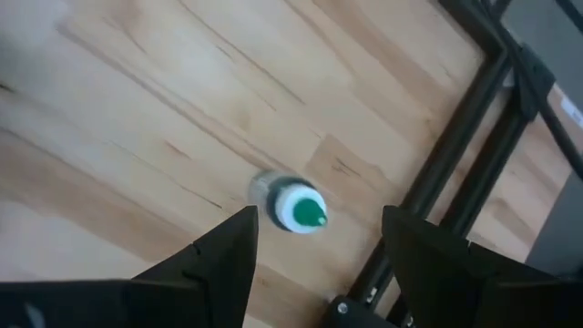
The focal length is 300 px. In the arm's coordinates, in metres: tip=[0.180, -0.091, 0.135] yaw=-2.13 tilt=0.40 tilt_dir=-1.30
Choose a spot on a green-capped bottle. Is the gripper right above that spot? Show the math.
Green-capped bottle: at (299, 209)
Going straight down, the gripper lands at: (255, 174)
Offset right in the picture ≈ 0.017 m
Offset up in the picture ≈ -0.015 m
Picture right, in the arm's axes = (cos(yaw), sin(yaw)) = (cos(-2.13), sin(-2.13)) = (-0.531, -0.848)
Picture up, in the arm's axes = (-sin(yaw), cos(yaw)) = (0.848, -0.531)
Move = offset right × picture right + offset up × picture up = 0.017 × (-0.531, -0.848) + (-0.015) × (0.848, -0.531) = (-0.022, -0.006) m
Target = tip + move = (0.180, -0.091) + (-0.022, -0.006) = (0.158, -0.097) m
Distance to move = √((-0.022)² + (-0.006)²) = 0.023 m
Lined up (within 0.02 m)? 0.023 ≥ 0.02, so no
